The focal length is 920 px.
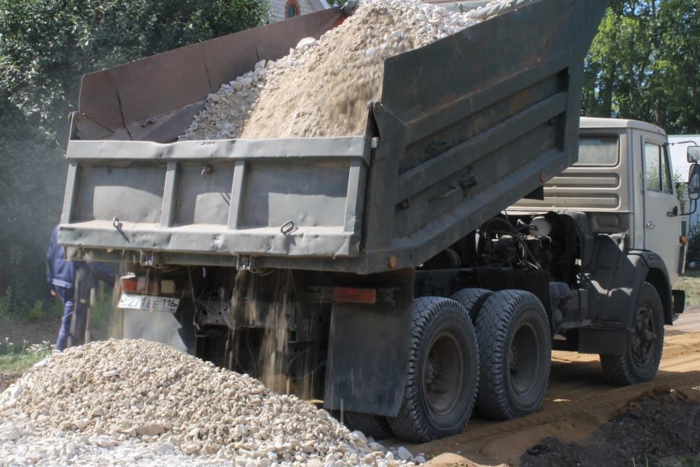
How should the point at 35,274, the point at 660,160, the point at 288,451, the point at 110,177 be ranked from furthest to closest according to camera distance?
1. the point at 35,274
2. the point at 660,160
3. the point at 110,177
4. the point at 288,451

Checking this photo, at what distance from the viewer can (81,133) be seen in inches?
269

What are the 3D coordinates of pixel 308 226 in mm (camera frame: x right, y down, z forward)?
(-261, -46, 5774)

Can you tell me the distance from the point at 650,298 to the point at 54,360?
19.3ft

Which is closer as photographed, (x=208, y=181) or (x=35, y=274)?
(x=208, y=181)

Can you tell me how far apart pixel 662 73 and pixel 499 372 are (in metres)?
37.5

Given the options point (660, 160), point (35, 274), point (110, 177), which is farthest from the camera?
point (35, 274)

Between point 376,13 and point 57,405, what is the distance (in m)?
3.78

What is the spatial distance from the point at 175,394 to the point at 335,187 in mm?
1732

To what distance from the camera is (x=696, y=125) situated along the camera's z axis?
43.8 m

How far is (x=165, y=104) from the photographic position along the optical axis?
7.40 metres

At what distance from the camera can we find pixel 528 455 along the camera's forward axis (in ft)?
19.5

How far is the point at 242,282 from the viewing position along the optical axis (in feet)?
21.6

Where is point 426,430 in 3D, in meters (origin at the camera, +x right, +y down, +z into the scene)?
(0.53, 1.36, 6.39)

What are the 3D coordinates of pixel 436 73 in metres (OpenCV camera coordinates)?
(0.58, -1.08, 6.21)

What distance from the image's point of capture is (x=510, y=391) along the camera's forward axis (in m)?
7.29

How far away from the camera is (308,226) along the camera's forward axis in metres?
5.77

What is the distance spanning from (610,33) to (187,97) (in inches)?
1321

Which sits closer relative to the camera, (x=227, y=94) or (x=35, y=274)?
(x=227, y=94)

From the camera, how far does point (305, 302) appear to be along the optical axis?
6481 mm

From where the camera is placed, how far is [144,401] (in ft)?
19.6

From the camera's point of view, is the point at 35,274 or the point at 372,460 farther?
the point at 35,274

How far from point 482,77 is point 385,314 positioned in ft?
6.29
